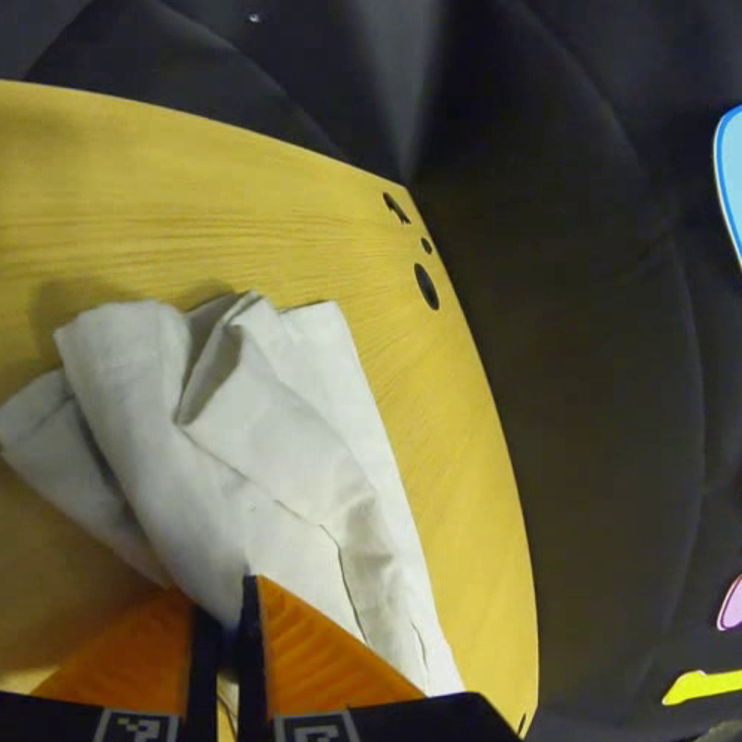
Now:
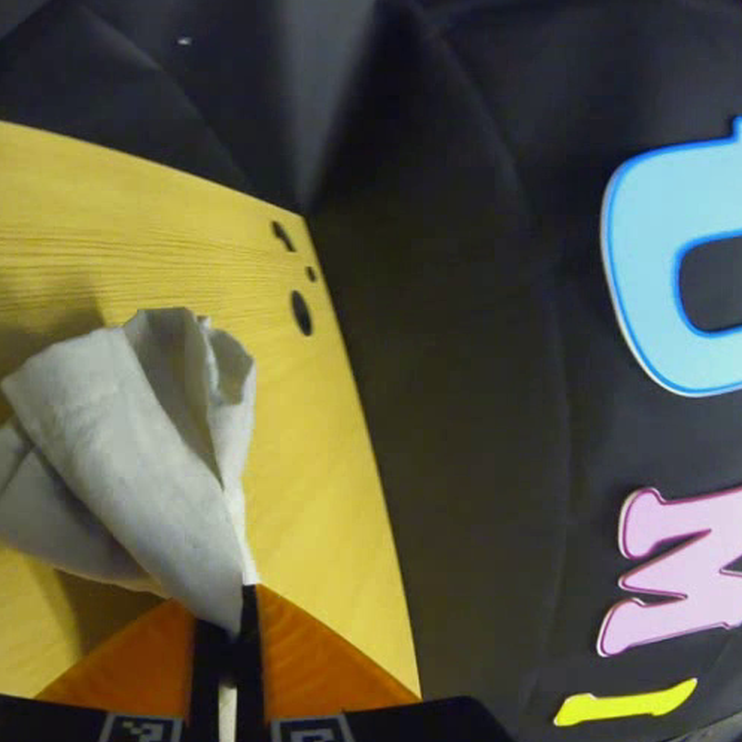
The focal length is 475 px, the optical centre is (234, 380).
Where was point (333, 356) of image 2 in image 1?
[459, 331]
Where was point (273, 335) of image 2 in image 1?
[406, 312]
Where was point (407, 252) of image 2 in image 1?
[522, 217]
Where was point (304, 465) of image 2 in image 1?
[451, 448]
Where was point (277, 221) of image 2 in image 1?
[387, 192]
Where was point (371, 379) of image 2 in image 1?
[499, 352]
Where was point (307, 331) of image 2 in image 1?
[435, 305]
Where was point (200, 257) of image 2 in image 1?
[330, 232]
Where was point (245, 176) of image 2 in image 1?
[342, 150]
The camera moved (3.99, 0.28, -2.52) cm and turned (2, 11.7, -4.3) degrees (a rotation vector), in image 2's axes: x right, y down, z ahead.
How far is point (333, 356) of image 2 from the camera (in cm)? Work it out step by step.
Match in image 1: (459, 331)
Lens distortion: too large to triangulate
Depth ≈ 63.2 cm
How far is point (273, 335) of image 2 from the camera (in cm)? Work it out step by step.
Match in image 1: (406, 312)
Lens distortion: too large to triangulate
Depth ≈ 48.0 cm
